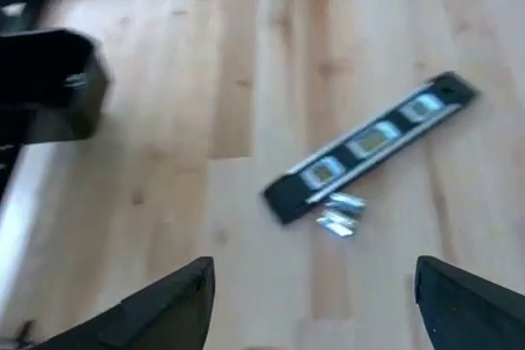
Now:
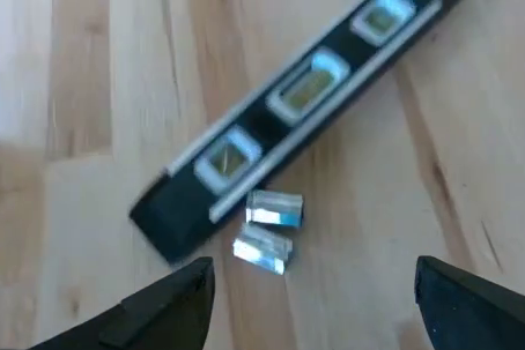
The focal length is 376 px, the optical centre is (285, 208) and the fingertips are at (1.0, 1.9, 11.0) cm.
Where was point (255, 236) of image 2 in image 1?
[335, 216]
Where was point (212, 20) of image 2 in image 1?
[318, 90]
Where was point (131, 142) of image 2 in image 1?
[263, 153]
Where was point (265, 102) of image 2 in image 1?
[347, 144]
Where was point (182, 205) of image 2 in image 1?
[293, 192]
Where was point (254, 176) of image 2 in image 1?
[336, 183]
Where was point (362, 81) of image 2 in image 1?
[406, 141]
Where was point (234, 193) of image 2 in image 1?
[324, 190]
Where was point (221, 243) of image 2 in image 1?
[311, 217]
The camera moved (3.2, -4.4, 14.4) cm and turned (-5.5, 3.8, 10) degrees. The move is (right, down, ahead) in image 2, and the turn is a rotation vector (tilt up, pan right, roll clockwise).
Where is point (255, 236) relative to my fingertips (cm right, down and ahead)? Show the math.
In image 1: (335, 216)
Lens distortion: small
Without the rotation = (335, 216) rotated by (5.5, -3.8, -10) degrees = (308, 173)
Shift in y = 173 - 236 = -63 px
Pixels from centre = 173 - 208 = -35 px
Depth = (focal length * move down - pixels from centre * move ahead) / shift = (376 * (-4.4) - (-35) * 14.4) / (-63) = (-1654.4 - (-504)) / (-63) = -1150.4 / (-63) = 18.3 cm
Right of the camera = (x - centre x) * depth / focal length = (255 - 285) * 18.3 / 376 = -1.5 cm
Down from the camera = (y - centre y) * depth / focal length = (236 - 208) * 18.3 / 376 = 1.4 cm
From the fingertips = (right, down, depth) - fingertips = (-1.5, 1.4, 18.3) - (1.0, 1.9, 11.0) = (-2.5, -0.5, 7.3) cm
Between the fingers? no
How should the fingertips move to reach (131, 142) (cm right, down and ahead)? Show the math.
In image 1: (263, 153)
Lens distortion: small
Without the rotation = (263, 153) rotated by (5.5, -3.8, -10) degrees = (225, 122)
Shift in x = 225 - 131 = 94 px
Pixels from centre = 225 - 285 = -60 px
Depth = (focal length * move right - pixels from centre * move ahead) / shift = (376 * 3.2 - (-60) * 14.4) / 94 = (1203.2 - (-864)) / 94 = 2067.2 / 94 = 22.0 cm
Right of the camera = (x - centre x) * depth / focal length = (131 - 285) * 22.0 / 376 = -9.0 cm
Down from the camera = (y - centre y) * depth / focal length = (142 - 208) * 22.0 / 376 = -3.9 cm
From the fingertips = (right, down, depth) - fingertips = (-9.0, -3.9, 22.0) - (1.0, 1.9, 11.0) = (-10.0, -5.8, 11.0) cm
Between the fingers? no
